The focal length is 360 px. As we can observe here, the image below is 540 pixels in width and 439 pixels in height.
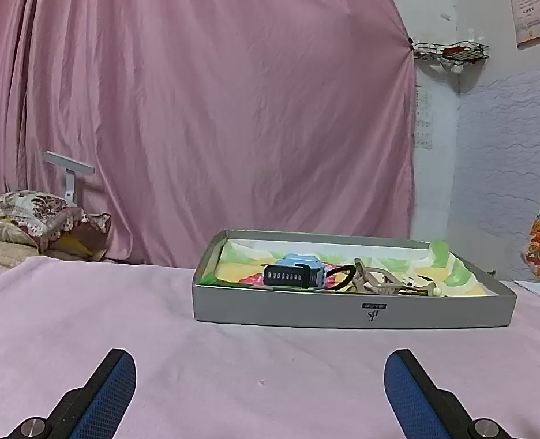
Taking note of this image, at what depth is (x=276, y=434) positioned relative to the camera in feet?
0.581

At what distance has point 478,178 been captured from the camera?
4.053 feet

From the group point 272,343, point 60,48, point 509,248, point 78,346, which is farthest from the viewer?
point 60,48

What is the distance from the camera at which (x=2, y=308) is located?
0.278 m

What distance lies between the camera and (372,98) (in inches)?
52.19

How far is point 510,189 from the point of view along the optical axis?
1.030 m

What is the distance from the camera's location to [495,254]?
3.598ft

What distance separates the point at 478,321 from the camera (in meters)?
0.316

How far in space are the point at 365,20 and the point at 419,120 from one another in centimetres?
47.1

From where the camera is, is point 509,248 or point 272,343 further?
point 509,248

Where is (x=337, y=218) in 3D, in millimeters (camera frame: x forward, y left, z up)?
(1402, -268, 5)

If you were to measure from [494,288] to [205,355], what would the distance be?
0.349m

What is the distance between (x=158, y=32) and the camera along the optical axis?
123.2 centimetres

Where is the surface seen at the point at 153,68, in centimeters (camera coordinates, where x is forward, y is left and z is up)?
(126.4, 45.2, 61.0)

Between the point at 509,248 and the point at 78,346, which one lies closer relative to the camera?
the point at 78,346

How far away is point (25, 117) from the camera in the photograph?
3.971ft

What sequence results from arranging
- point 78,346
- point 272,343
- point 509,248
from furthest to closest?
1. point 509,248
2. point 272,343
3. point 78,346

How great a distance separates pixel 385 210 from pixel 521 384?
4.019 ft

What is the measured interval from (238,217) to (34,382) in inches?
48.15

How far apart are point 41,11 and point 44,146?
624mm

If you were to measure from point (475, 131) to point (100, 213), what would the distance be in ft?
5.135

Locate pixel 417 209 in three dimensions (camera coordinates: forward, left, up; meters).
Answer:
(1.437, -0.634, 0.056)
